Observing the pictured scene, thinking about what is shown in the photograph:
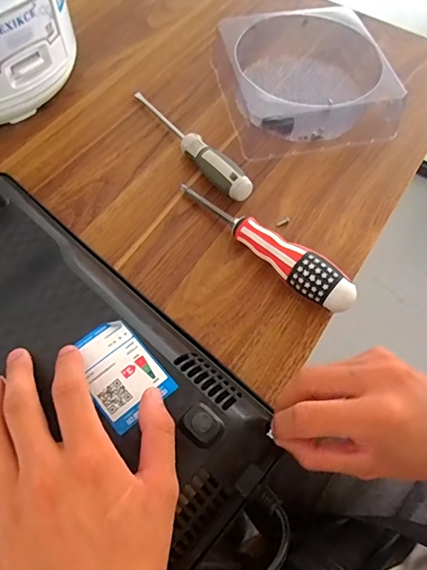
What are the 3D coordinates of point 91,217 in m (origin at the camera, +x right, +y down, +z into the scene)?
(-0.112, -0.062, 0.395)

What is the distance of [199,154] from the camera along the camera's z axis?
1.354ft

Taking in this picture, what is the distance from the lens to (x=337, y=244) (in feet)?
1.29

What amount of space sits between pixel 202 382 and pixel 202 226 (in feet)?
0.53

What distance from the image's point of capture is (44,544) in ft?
0.64

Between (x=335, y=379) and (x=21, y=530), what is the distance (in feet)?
0.58

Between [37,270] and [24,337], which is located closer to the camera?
[24,337]

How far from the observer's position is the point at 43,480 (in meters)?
0.21

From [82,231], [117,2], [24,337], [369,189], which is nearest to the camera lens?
[24,337]

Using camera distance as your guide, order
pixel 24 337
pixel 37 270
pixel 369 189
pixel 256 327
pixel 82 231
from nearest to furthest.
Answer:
pixel 24 337 → pixel 37 270 → pixel 256 327 → pixel 82 231 → pixel 369 189

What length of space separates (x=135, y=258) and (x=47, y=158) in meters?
0.15

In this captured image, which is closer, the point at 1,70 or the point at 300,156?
the point at 1,70

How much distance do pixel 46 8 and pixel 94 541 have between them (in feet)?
1.38

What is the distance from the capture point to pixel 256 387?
326 millimetres

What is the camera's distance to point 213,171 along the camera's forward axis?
1.307ft

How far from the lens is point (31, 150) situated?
0.43m

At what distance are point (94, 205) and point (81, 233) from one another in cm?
3.3

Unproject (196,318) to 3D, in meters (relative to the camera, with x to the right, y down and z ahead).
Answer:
(-0.014, 0.028, 0.352)

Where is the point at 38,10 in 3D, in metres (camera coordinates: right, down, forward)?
(-0.153, -0.239, 0.377)

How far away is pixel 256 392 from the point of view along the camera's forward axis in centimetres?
32.3

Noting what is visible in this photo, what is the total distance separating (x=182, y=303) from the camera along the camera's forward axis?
14.13 inches

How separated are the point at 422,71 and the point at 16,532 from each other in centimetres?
60.1

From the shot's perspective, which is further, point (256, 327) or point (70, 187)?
point (70, 187)
